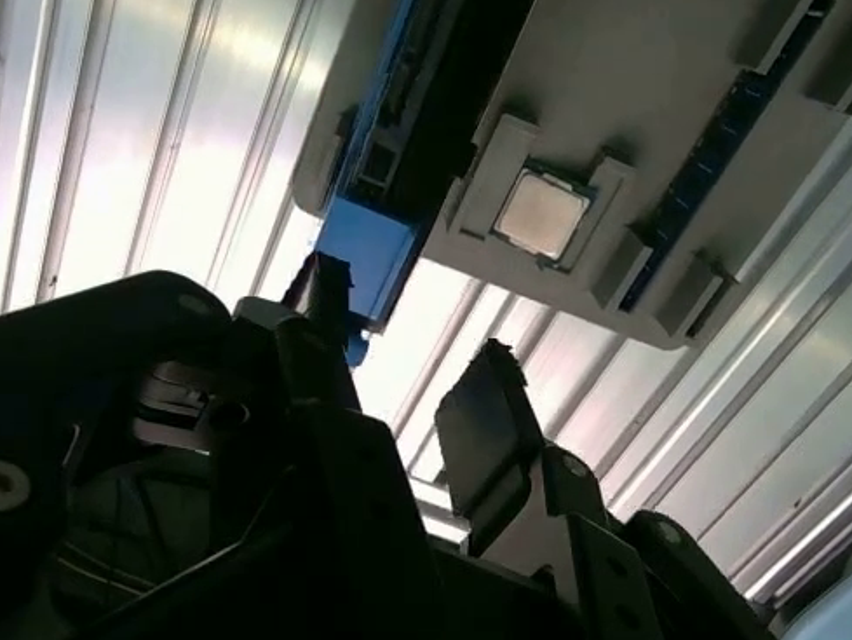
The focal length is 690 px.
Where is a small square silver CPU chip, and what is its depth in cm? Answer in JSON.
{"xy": [542, 213], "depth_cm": 30.4}
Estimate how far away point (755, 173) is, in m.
0.299
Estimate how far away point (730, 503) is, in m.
0.408
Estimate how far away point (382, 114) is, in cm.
15.5
